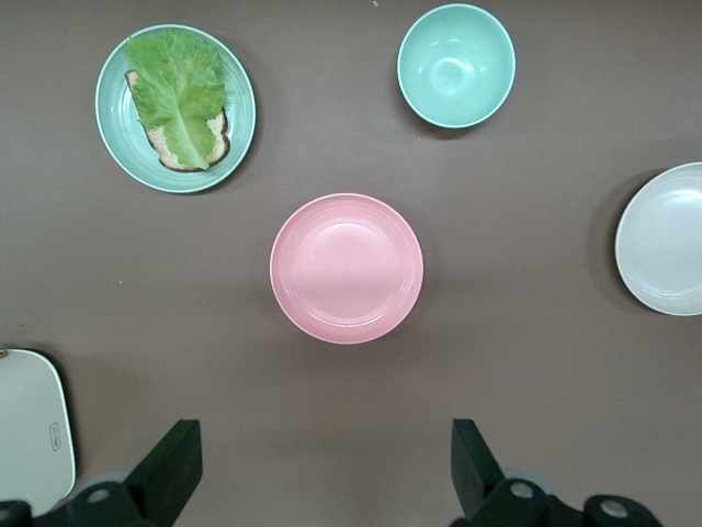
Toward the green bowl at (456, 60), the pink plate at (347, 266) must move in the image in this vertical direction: up.
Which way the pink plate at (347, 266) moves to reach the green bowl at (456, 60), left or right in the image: right.
